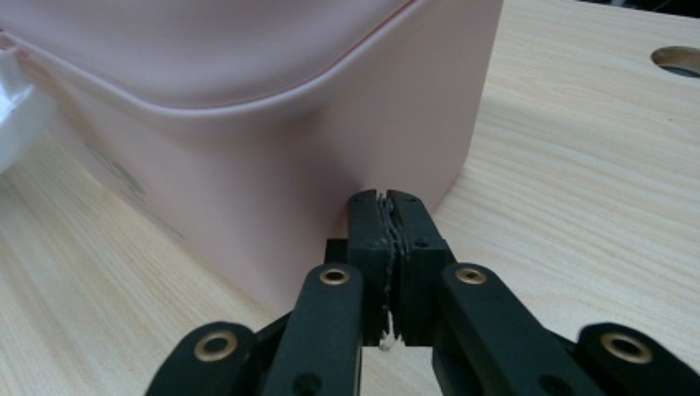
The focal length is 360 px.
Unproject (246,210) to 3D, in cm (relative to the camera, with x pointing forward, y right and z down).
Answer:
(8.9, -2.5, 0.3)

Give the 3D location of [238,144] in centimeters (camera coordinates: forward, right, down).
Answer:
(7.2, -2.2, -1.1)

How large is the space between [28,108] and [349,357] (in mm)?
208

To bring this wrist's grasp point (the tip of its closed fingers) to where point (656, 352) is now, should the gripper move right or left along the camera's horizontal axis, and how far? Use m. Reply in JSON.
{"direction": "right", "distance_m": 0.038}

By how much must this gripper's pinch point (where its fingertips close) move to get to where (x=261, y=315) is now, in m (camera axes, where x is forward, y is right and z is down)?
(0.057, -0.050, 0.050)

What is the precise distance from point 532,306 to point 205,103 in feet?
0.526

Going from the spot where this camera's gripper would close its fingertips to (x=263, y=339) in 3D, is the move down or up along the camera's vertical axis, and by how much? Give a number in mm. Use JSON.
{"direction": "down", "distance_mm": 19}

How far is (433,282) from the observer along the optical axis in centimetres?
7.6

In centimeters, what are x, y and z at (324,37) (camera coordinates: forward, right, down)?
(6.8, -0.5, -3.0)

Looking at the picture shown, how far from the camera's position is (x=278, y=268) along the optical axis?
4.54 inches

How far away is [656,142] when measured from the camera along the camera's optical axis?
0.730ft

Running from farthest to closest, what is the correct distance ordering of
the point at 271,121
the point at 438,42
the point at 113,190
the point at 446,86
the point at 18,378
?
the point at 113,190 > the point at 18,378 > the point at 446,86 > the point at 438,42 > the point at 271,121

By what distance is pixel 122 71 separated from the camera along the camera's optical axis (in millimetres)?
74

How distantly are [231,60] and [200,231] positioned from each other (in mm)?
100

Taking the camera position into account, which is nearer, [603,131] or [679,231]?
[679,231]

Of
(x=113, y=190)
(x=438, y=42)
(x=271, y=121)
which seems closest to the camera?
(x=271, y=121)

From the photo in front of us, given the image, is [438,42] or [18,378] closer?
[438,42]

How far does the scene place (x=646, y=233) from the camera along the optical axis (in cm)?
18.2

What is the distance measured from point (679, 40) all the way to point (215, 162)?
0.396 meters

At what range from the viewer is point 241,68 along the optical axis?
2.54 inches

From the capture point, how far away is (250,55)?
6.4 cm

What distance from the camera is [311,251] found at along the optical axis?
109 millimetres

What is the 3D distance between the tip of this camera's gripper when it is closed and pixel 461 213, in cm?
10.3

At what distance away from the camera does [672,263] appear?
0.557ft

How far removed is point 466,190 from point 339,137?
0.146m

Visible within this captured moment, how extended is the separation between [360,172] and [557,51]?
29.4 cm

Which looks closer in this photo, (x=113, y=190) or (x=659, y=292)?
(x=659, y=292)
